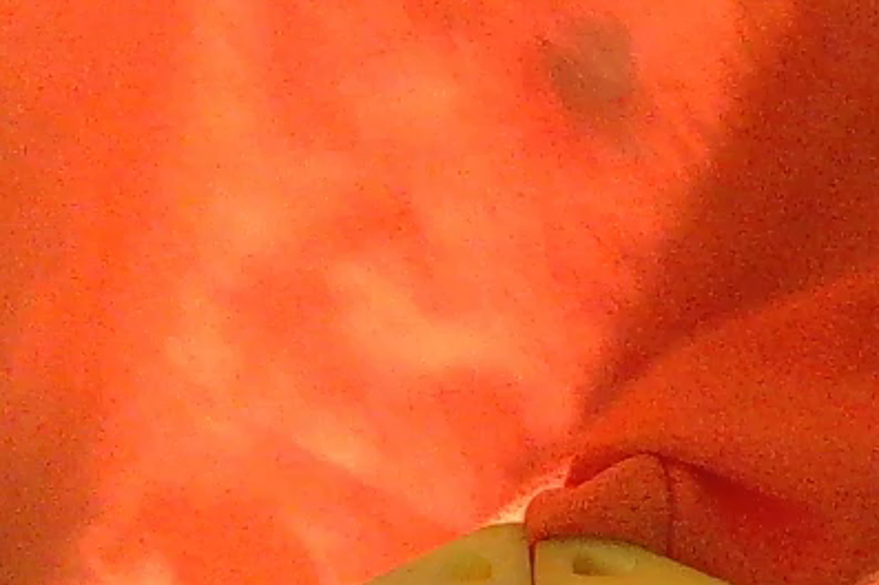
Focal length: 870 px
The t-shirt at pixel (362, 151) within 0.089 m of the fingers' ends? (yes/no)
No
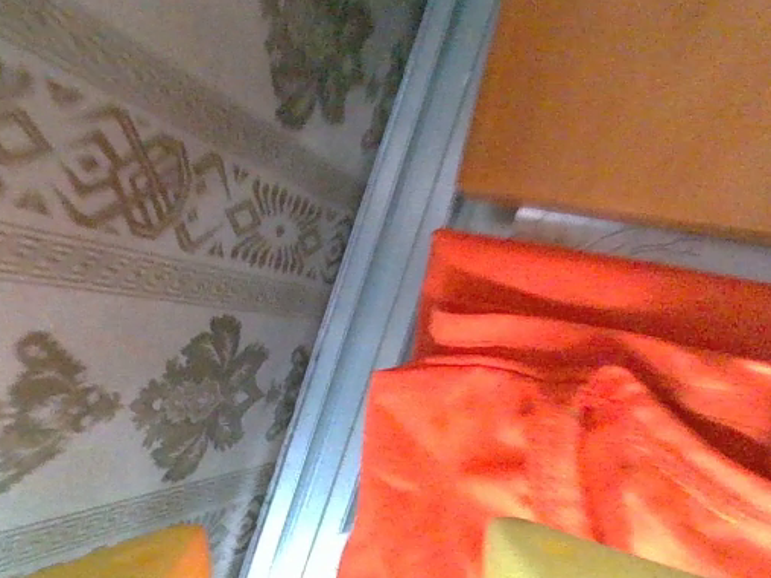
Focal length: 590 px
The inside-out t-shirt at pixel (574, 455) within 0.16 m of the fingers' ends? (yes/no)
Yes
